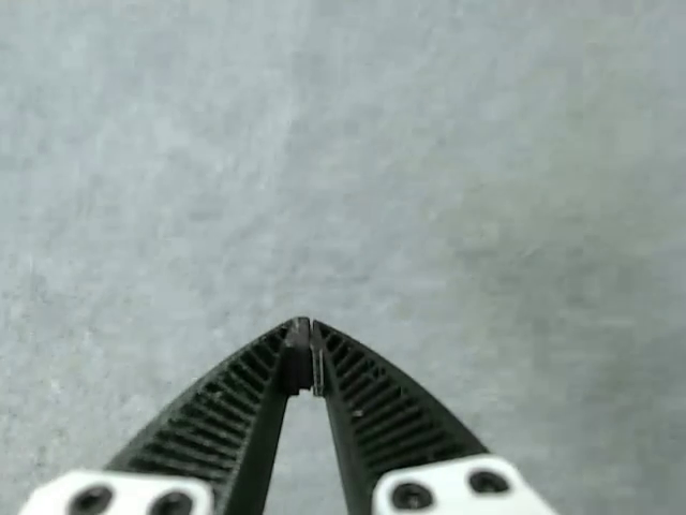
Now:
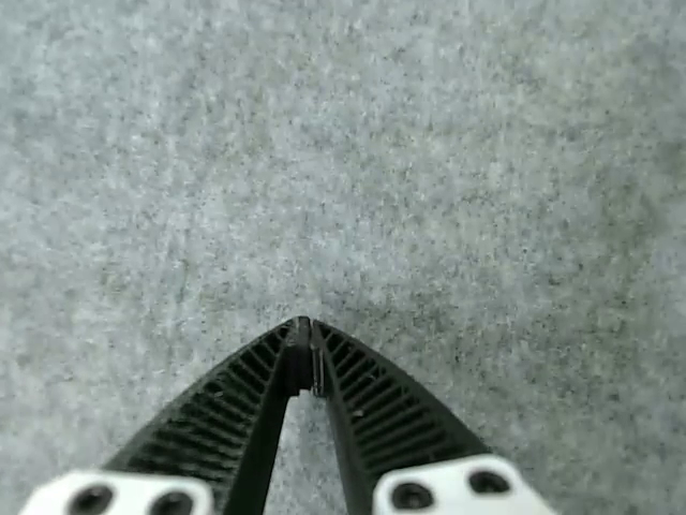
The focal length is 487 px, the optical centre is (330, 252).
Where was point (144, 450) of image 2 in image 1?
on the gripper
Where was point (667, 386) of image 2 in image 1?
out of view
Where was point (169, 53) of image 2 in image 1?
hidden
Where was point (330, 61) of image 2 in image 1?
hidden
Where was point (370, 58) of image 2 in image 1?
hidden
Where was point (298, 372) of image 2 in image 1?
on the gripper
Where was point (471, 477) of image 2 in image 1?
on the gripper
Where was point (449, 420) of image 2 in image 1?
on the gripper
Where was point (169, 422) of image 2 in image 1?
on the gripper
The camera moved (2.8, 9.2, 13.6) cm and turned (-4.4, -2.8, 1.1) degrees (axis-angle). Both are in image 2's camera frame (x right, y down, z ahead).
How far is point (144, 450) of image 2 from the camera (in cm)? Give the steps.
Same point in image 1: it moves with the camera, so can't triangulate
Depth by eye ≈ 7.8 cm
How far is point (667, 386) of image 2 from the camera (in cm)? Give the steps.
Same point in image 1: out of view, so can't triangulate
Depth by eye ≈ 12.0 cm
